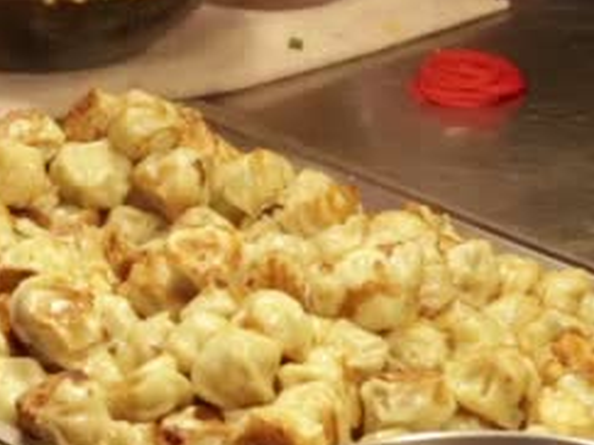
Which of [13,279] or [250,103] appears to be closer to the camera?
[13,279]

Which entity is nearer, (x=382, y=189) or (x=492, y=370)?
(x=492, y=370)

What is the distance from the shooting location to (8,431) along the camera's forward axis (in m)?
1.41

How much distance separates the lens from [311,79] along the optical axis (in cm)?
202

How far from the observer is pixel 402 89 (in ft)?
6.60

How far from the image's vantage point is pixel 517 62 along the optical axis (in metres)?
2.08

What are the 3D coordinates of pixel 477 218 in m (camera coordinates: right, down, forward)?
(0.12, 0.00, 1.74)

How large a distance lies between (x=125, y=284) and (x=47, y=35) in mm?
380

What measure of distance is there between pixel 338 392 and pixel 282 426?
7cm

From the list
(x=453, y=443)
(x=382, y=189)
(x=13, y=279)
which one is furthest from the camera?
(x=382, y=189)

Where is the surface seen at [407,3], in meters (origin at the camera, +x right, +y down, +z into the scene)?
(0.09, -0.18, 2.13)

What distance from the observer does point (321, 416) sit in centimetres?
137

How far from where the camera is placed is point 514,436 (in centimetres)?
124

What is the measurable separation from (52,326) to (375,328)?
0.20 meters

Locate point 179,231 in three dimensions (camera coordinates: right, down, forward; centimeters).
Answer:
(-7, 1, 156)

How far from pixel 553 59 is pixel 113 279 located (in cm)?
65

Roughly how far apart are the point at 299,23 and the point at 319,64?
51 millimetres

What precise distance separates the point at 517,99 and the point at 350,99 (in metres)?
0.13

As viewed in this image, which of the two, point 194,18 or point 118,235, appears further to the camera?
point 194,18

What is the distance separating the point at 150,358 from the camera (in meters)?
1.44

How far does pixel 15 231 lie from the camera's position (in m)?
1.60

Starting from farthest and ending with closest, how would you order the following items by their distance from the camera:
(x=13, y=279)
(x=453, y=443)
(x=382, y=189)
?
(x=382, y=189)
(x=13, y=279)
(x=453, y=443)

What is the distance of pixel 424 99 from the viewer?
6.52 ft
